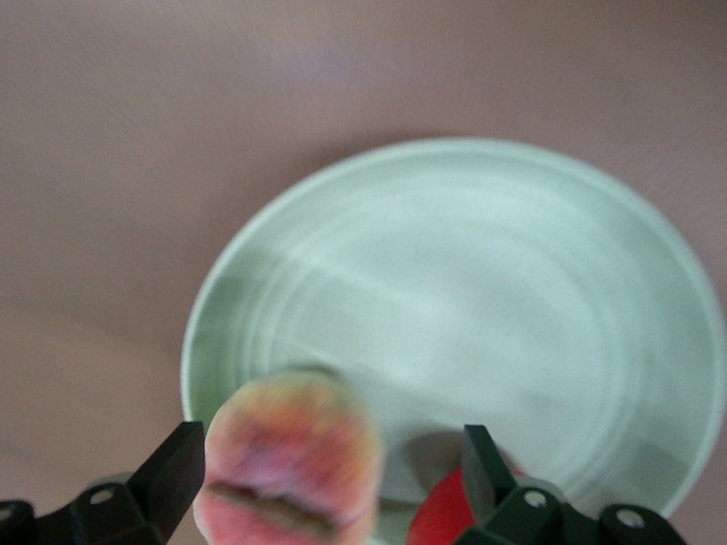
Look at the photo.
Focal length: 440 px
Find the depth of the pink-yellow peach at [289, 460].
16.8cm from the camera.
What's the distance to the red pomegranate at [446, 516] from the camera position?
I'd say 18.6cm.
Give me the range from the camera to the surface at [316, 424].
It's roughly 17.5cm from the lens.
